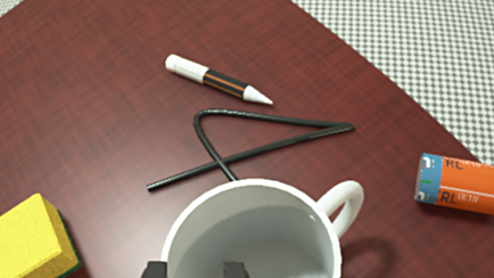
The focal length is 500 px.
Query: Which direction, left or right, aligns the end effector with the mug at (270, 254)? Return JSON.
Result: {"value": "right"}
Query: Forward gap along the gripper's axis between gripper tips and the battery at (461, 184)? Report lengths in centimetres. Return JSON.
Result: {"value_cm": 16.4}
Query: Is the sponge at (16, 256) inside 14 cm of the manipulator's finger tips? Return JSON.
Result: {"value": false}
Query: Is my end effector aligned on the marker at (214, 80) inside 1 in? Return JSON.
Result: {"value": true}
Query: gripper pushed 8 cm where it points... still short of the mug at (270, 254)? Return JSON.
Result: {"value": true}
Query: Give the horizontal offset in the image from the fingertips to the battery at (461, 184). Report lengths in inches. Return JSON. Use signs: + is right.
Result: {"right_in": 6.8}
